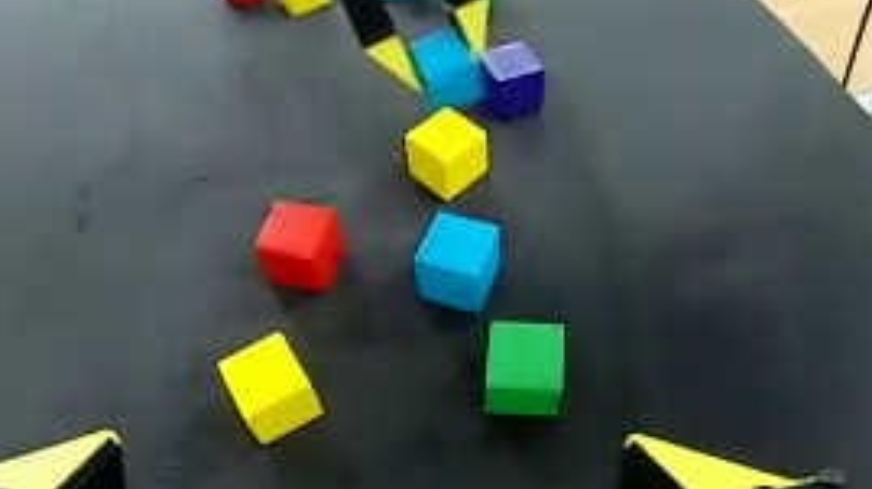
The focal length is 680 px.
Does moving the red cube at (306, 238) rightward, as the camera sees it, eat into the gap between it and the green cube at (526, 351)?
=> yes
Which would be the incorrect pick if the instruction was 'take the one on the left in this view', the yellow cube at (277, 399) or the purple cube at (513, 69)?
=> the purple cube
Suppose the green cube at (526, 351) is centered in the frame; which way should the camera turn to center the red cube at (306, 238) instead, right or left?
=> left
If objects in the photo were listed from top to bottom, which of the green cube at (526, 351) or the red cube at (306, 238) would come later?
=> the green cube
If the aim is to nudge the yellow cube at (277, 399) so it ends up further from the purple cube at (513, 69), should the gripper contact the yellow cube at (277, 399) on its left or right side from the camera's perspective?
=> right
